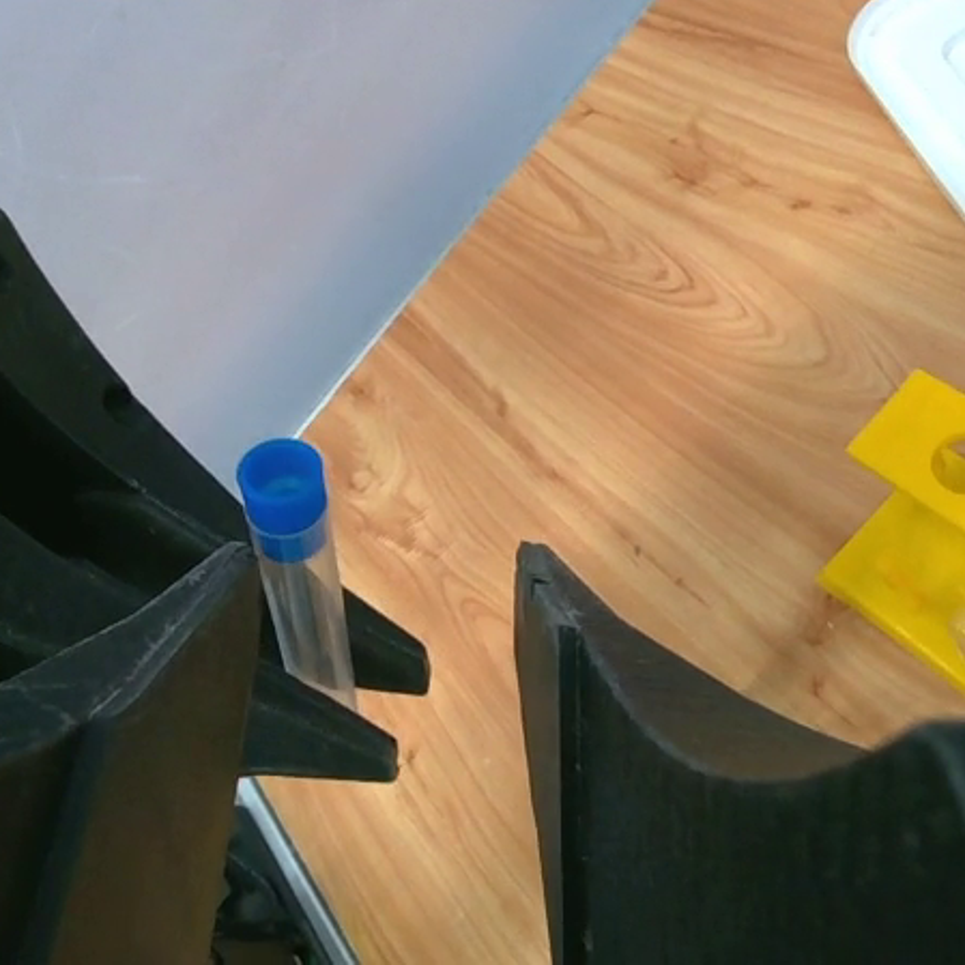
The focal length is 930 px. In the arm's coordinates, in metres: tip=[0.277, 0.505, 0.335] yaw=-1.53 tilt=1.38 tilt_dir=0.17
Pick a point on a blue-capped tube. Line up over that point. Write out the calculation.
Blue-capped tube: pixel (282, 465)
Where the gripper would land: (387, 565)
Error right in the picture ≈ -0.003 m
Error up in the picture ≈ 0.008 m
Picture right, in the arm's axes = (cos(yaw), sin(yaw)) = (cos(-1.53), sin(-1.53)) = (0.041, -0.999)
Picture up, in the arm's axes = (-sin(yaw), cos(yaw)) = (0.999, 0.041)
Move = error right × picture right + error up × picture up = -0.003 × (0.041, -0.999) + 0.008 × (0.999, 0.041) = (0.008, 0.003) m
Target = tip + move = (0.277, 0.505) + (0.008, 0.003) = (0.285, 0.508) m
Distance to move = √(0.008² + 0.003²) = 0.009 m
Lined up before moving (within 0.02 m)? 0.009 < 0.02, so yes
